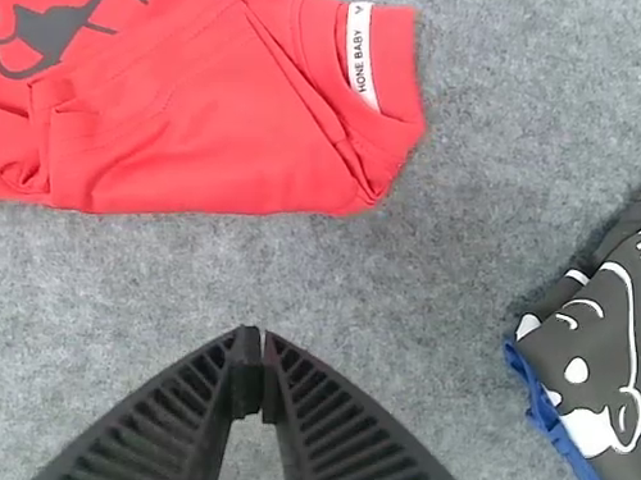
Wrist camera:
How far back from the lens is point (x=71, y=350)? Tell me briefly.
25.2 centimetres, roughly.
Find the distance between the dark grey shirt at pixel (x=621, y=366) and the red shirt at pixel (x=135, y=110). Tell me briefly.
~24.4 centimetres
Estimate depth: point (x=249, y=346). Tell me briefly.
The camera is 13.0 centimetres from point (x=249, y=346).
